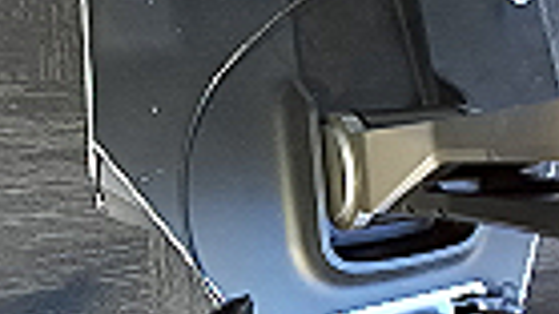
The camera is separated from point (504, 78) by 19.9 inches.
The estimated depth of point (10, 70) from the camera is 24.5 inches.
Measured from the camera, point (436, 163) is 10.0 inches away.
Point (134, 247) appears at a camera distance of 25.9 inches.
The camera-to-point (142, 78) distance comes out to 15.2 inches.
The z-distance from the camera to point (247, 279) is 14.8 inches.
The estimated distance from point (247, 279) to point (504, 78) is 17.8 inches.
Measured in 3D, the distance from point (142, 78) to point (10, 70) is 15.4 inches.
